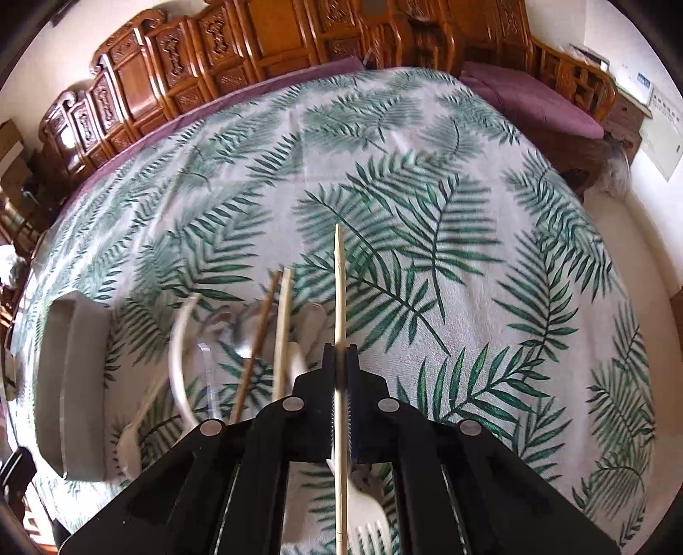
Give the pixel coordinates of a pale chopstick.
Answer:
[339, 290]

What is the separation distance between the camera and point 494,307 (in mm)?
162

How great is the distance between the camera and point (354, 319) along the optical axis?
175 millimetres

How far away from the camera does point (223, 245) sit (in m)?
0.226

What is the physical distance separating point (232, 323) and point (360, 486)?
5.75 inches

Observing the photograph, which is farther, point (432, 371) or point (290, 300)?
point (290, 300)

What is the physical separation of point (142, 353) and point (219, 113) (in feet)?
1.578

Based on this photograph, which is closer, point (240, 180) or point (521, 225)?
point (521, 225)

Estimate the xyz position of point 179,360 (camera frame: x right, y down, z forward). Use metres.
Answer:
(-0.130, 0.059, 0.179)

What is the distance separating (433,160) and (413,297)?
0.521 feet

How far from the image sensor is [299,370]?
151mm

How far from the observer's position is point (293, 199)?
9.37 inches

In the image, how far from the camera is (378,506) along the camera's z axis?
0.112 meters

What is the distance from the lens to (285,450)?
65 mm

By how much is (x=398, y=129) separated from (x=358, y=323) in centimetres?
24.6

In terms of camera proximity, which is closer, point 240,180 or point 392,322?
point 392,322

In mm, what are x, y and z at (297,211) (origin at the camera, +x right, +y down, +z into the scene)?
(-38, -69, 229)

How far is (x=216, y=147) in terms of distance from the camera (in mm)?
331
